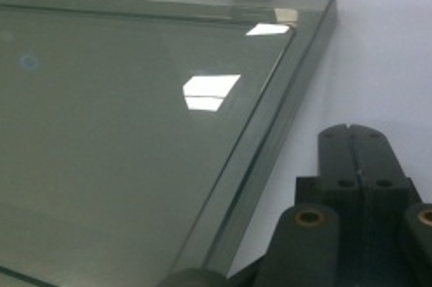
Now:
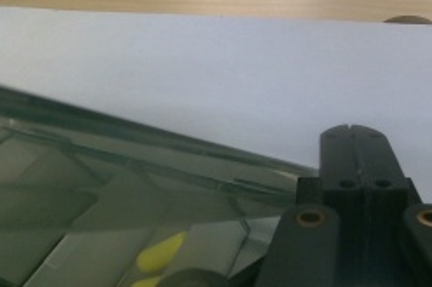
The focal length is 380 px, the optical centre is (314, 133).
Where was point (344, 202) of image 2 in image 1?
on the gripper
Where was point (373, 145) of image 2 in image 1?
on the gripper
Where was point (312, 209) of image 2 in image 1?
on the gripper
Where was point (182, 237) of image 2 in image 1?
out of view
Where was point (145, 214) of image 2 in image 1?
out of view
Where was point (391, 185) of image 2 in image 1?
on the gripper
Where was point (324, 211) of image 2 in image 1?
on the gripper
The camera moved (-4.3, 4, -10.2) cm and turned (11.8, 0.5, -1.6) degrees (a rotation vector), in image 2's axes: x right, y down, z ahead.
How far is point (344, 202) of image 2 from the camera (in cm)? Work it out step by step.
In image 1: it moves with the camera, so can't triangulate
Depth by eye ≈ 8.1 cm
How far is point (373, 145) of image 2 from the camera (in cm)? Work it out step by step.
In image 1: it moves with the camera, so can't triangulate
Depth by eye ≈ 10.6 cm
